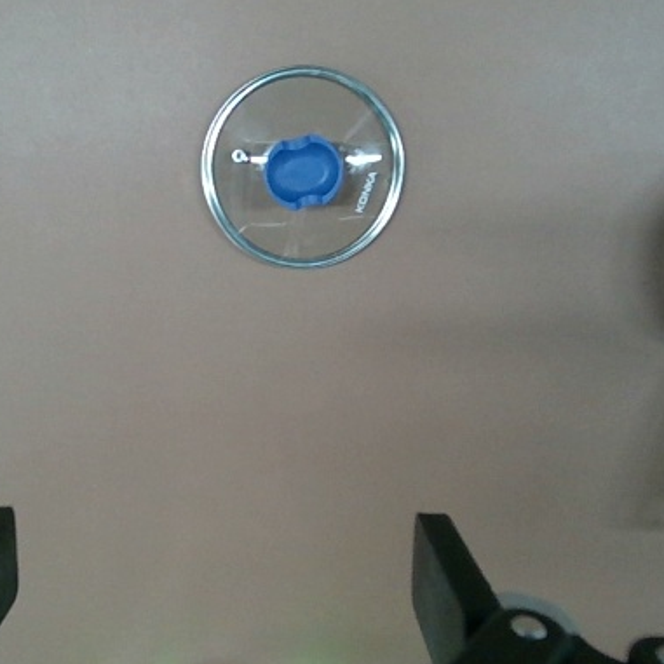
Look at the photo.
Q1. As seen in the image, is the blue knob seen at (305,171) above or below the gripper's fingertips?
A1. above

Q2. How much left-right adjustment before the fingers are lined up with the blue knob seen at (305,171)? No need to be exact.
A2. 47 millimeters to the right

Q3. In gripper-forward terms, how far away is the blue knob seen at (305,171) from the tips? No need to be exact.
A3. approximately 386 millimeters

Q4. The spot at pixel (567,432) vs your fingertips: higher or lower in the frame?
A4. higher

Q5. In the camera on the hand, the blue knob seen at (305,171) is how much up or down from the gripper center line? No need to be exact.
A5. 128 millimeters up

